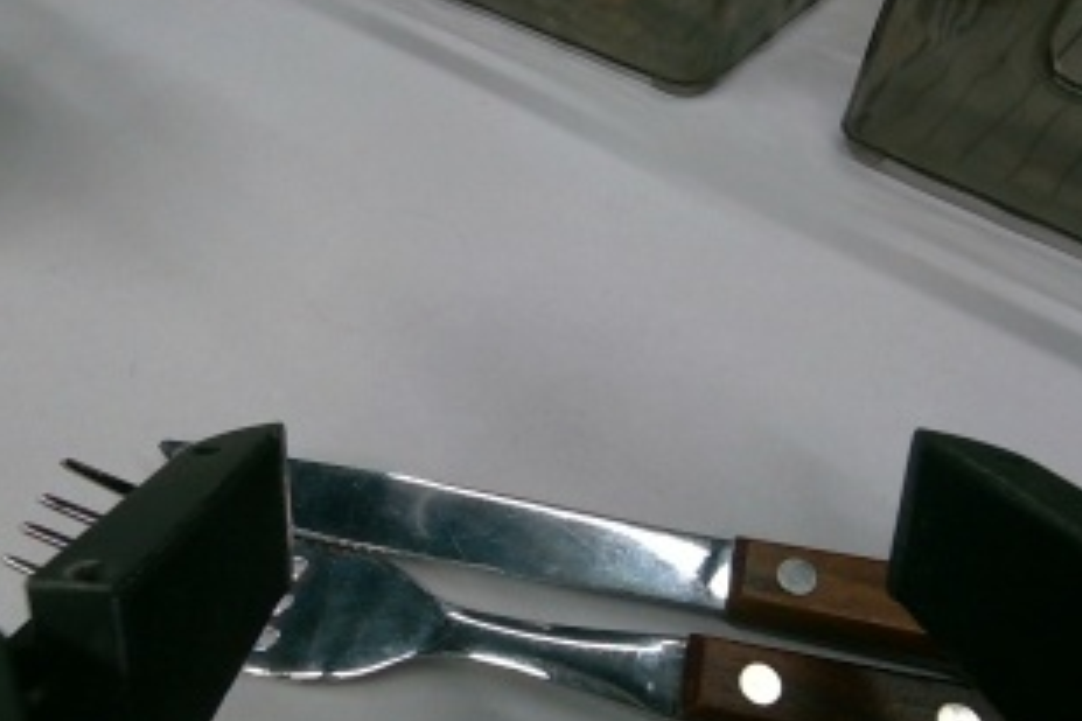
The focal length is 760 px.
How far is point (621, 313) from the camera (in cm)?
16.3
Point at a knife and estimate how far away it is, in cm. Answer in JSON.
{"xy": [807, 593], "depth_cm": 11.6}
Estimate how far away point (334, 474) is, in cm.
14.0
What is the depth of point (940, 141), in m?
0.172
